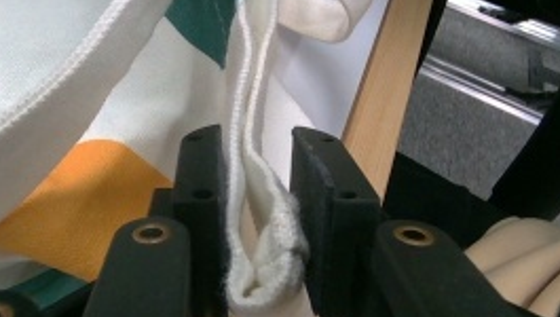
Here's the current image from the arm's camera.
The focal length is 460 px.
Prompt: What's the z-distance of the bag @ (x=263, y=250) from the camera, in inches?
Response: 3.6 in

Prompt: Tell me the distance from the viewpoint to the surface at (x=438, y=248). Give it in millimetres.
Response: 76 mm

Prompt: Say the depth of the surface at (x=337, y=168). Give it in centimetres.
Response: 9.7 cm

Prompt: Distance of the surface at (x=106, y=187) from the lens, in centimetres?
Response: 12.3 cm

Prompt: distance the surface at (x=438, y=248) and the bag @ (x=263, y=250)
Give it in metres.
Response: 0.033 m

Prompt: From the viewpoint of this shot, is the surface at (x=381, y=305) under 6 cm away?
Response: nope

